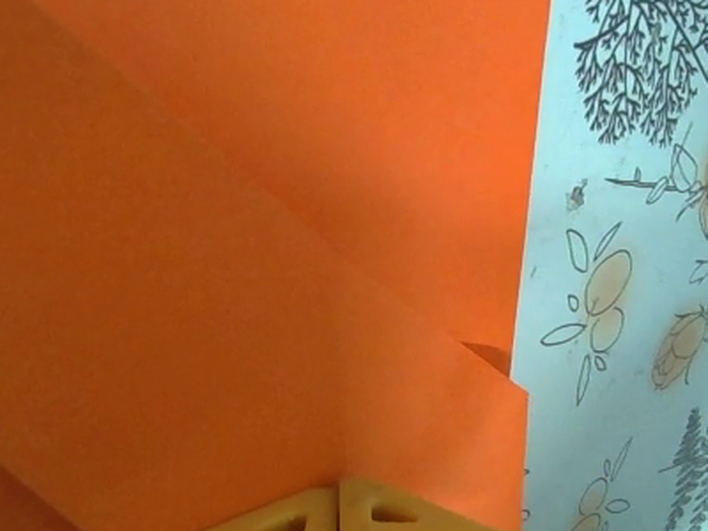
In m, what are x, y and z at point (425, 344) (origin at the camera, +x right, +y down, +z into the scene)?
(0.009, 0.010, 0.089)

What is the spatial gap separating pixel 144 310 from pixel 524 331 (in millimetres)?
65

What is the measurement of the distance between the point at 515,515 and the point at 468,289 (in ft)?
0.171

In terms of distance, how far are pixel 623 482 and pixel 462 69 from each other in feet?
0.362

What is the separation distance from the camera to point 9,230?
0.054 m

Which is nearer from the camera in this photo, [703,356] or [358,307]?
[358,307]

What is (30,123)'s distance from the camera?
52mm

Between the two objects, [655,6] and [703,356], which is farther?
[703,356]

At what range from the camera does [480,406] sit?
10.1 cm

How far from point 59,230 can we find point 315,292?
28 mm

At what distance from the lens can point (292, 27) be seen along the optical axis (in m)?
0.064

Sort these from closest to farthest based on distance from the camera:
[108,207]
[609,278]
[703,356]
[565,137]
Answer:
[108,207] < [565,137] < [609,278] < [703,356]

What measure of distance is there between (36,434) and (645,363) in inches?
4.55

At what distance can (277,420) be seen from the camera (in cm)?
7.7

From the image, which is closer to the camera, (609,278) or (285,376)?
(285,376)

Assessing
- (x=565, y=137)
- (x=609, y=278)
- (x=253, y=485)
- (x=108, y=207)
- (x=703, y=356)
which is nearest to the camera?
(x=108, y=207)

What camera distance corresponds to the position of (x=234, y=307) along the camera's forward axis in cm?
6.9

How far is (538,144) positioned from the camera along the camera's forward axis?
0.313 feet

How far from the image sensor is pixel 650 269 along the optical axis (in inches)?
5.01

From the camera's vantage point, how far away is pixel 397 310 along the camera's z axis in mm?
83

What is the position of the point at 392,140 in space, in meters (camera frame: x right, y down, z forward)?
(0.004, -0.014, 0.076)

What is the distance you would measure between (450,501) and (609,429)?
5.0cm

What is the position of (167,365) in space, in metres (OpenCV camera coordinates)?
(-0.018, 0.010, 0.066)
